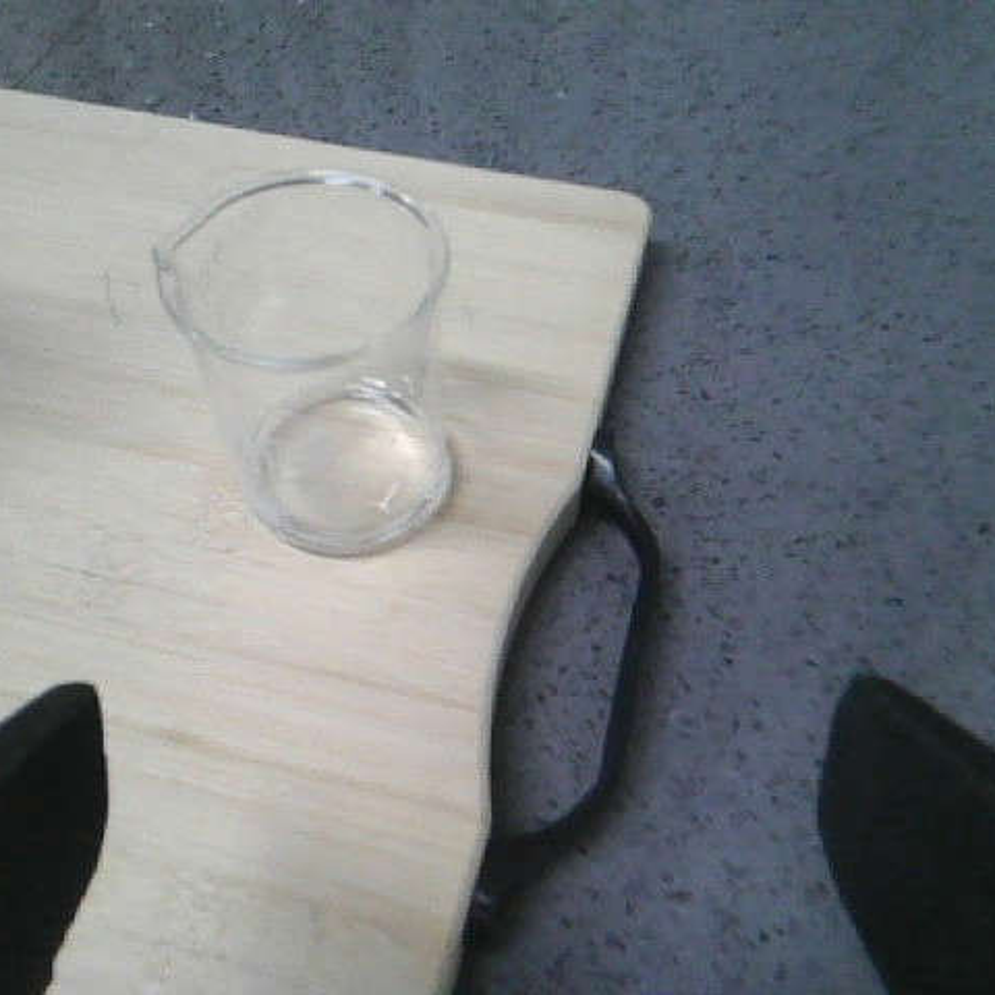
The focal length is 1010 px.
how far do I still have to push forward to be even with the pale wooden board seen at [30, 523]
Answer in cm.

9.7

distance left right from fingers to the pale wooden board, in cm?

left by 9.3

